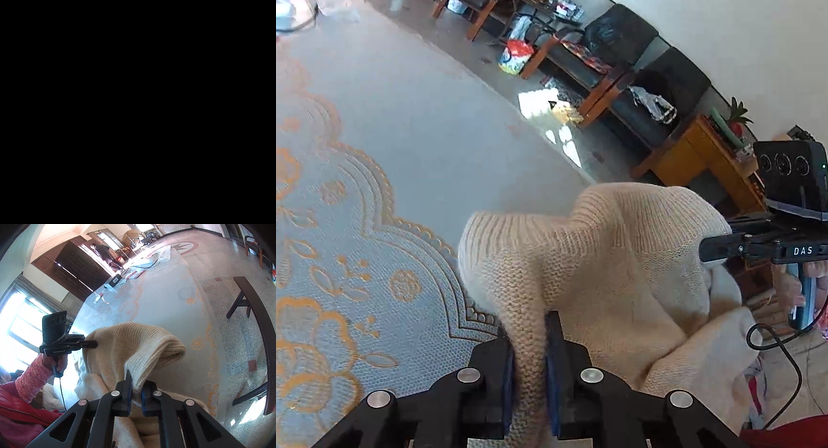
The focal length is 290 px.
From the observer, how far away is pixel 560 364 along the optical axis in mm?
79

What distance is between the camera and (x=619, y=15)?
2.183 metres

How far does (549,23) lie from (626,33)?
73.3cm

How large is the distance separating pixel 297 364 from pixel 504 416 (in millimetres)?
148

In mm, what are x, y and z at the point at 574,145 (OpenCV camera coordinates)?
(182, -608, 2221)

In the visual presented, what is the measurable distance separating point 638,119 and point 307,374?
225.0 centimetres

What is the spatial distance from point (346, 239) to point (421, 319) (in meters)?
0.080

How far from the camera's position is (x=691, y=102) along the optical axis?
210.8 cm

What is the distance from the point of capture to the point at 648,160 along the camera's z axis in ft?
7.028

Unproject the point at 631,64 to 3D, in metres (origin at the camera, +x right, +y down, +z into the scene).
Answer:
(0.742, -1.446, 2.297)

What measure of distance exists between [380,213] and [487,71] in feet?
7.953

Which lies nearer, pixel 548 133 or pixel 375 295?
pixel 375 295

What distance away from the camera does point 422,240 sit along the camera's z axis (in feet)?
0.675

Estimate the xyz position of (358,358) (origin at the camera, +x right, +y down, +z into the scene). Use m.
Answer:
(-0.116, 0.080, 0.135)

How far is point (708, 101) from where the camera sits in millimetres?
2214

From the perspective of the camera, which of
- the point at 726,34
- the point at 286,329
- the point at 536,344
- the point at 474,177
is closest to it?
the point at 536,344

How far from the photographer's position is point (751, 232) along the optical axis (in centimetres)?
22.9

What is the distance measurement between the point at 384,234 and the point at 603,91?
2287mm

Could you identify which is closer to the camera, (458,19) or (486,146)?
(486,146)

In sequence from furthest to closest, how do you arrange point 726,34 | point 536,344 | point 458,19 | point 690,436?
point 458,19 → point 726,34 → point 536,344 → point 690,436

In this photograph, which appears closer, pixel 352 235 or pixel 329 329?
pixel 329 329

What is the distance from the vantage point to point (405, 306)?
6.77 inches

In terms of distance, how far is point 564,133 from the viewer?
2236 mm
